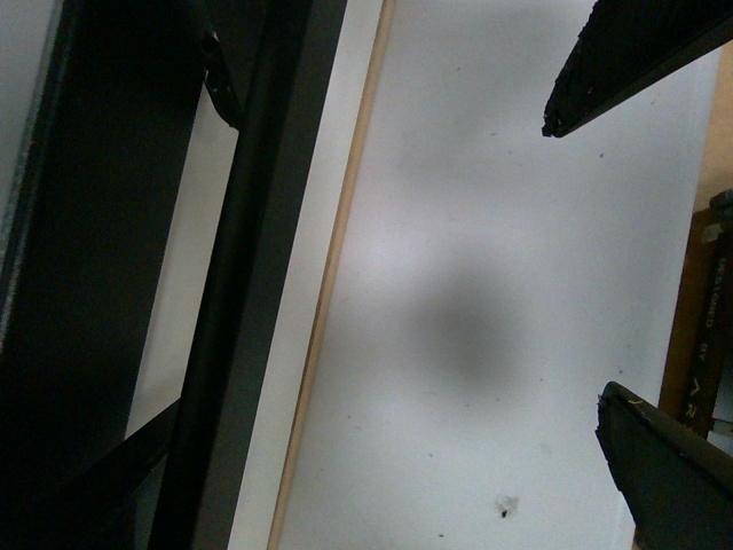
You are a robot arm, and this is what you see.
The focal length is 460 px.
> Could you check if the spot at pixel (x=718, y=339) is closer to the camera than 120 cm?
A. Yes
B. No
A. Yes
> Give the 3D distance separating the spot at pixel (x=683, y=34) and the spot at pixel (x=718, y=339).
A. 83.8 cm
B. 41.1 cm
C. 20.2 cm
A. 83.8 cm
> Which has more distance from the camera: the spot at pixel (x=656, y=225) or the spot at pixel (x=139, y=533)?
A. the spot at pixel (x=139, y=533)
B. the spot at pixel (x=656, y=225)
B. the spot at pixel (x=656, y=225)
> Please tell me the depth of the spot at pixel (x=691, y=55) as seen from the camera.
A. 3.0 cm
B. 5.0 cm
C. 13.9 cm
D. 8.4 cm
D. 8.4 cm
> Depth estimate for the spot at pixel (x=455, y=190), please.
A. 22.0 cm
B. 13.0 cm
A. 22.0 cm
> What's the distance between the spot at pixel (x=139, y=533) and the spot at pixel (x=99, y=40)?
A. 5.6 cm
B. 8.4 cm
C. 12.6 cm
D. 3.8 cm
B. 8.4 cm
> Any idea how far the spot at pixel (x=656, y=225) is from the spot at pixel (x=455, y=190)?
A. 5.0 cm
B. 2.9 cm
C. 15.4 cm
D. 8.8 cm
D. 8.8 cm
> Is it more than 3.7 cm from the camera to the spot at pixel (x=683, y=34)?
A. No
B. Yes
B. Yes
